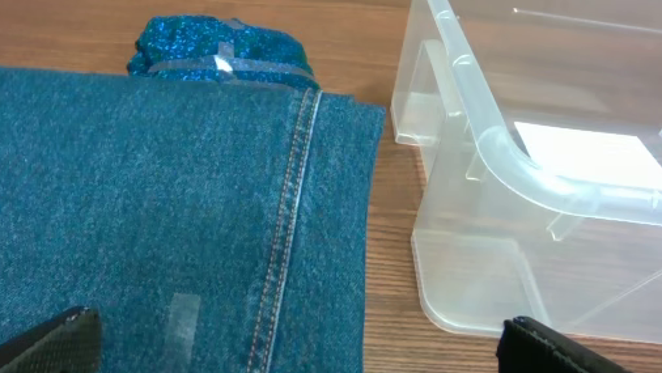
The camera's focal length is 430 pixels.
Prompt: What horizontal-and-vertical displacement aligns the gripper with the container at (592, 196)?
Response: right 100mm, then up 4mm

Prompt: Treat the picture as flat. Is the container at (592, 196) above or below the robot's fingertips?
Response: above

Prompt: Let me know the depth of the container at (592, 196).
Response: 145mm

